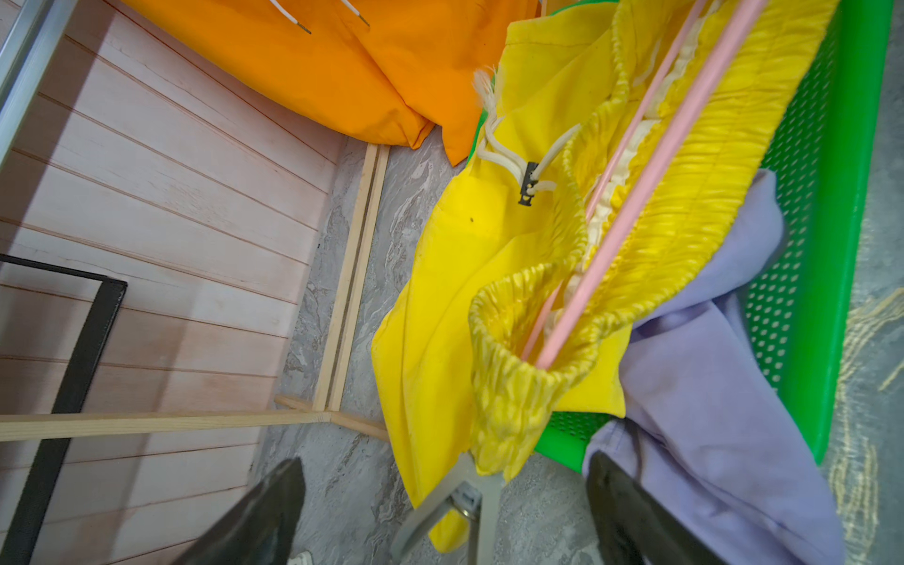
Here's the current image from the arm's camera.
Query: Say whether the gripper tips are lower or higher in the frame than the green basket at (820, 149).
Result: Lower.
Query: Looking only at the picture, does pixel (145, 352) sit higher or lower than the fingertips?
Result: Higher.
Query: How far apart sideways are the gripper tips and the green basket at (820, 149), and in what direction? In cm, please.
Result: 23.0 cm to the right.
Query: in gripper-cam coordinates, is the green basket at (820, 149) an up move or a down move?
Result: Up.
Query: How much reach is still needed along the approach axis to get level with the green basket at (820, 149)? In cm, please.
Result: 14.6 cm.
